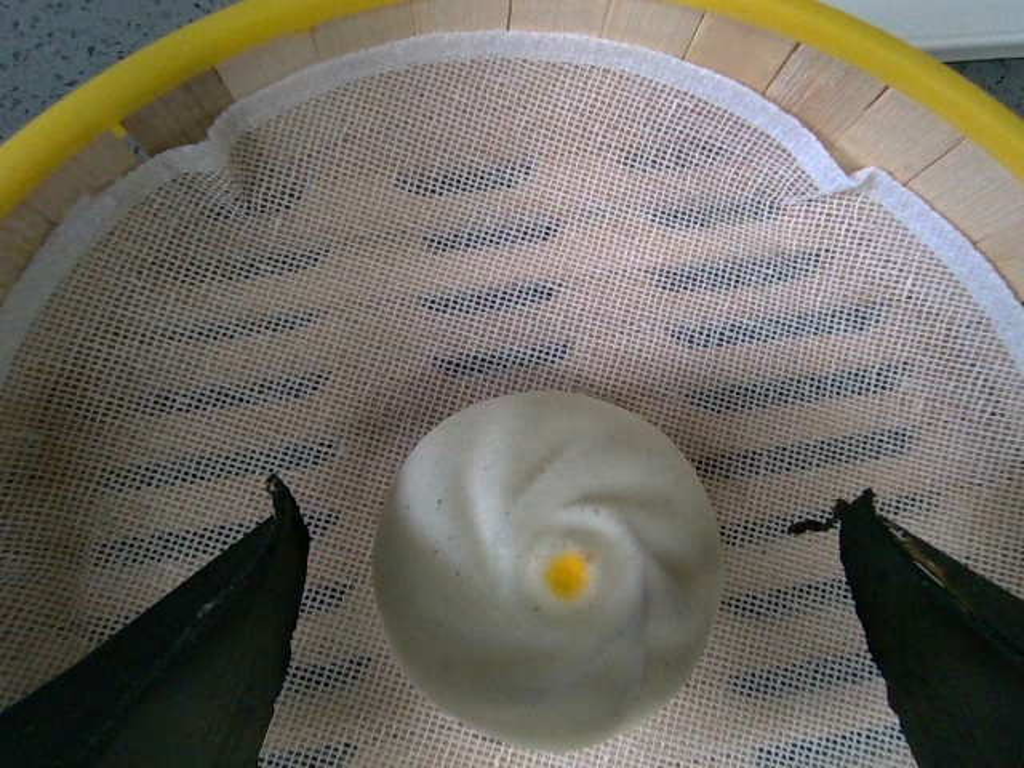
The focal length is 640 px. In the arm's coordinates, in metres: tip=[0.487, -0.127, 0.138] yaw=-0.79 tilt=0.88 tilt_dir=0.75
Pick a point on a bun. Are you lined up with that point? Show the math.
Bun: at (548, 567)
Spot straight below the gripper: (567, 527)
Offset right in the image ~ -0.005 m
Offset up in the image ~ -0.008 m
Image right, in the arm's axes = (cos(yaw), sin(yaw)) = (cos(-0.79), sin(-0.79)) = (0.704, -0.710)
Image up, in the arm's axes = (-sin(yaw), cos(yaw)) = (0.710, 0.704)
Move = offset right * image right + offset up * image up = -0.005 * (0.704, -0.710) + (-0.008) * (0.710, 0.704) = (-0.009, -0.002) m
Goal = tip + move = (0.487, -0.127) + (-0.009, -0.002) = (0.478, -0.129) m
Distance to move = sqrt((-0.009)**2 + (-0.002)**2) = 0.009 m
Lined up (within 0.02 m)? 0.009 < 0.02, so yes
